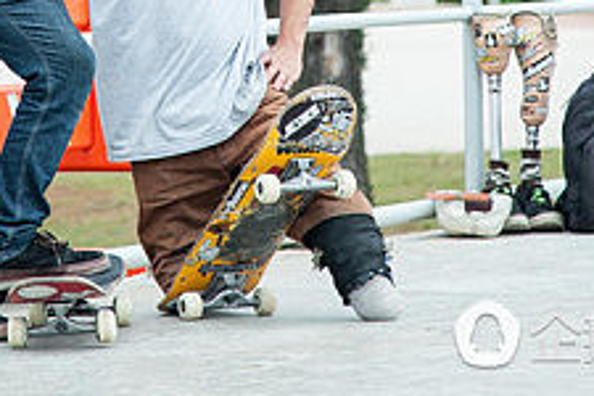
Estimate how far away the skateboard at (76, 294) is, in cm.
957.8
